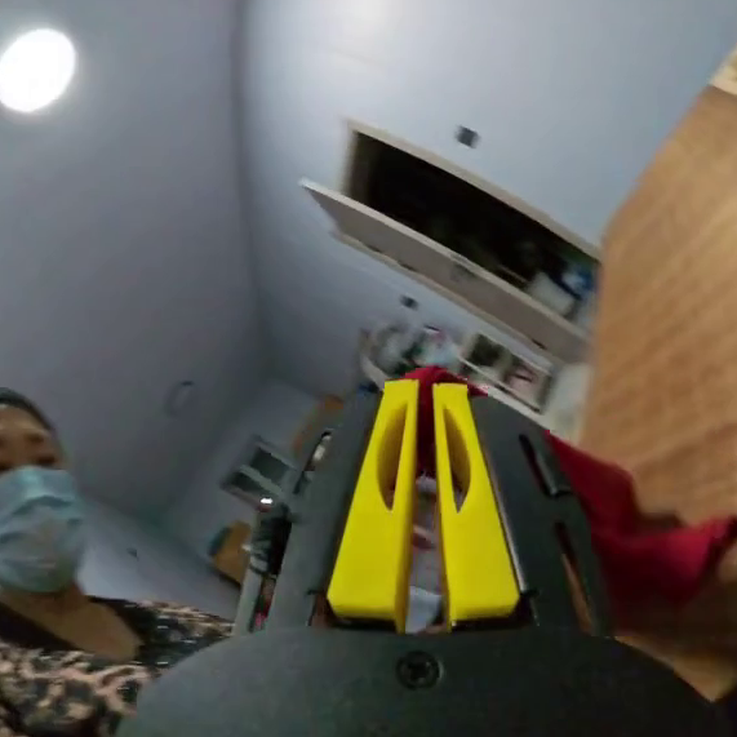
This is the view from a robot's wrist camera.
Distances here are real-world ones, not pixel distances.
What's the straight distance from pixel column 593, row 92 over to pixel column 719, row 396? 2083 millimetres.
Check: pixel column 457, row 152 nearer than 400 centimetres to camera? Yes.
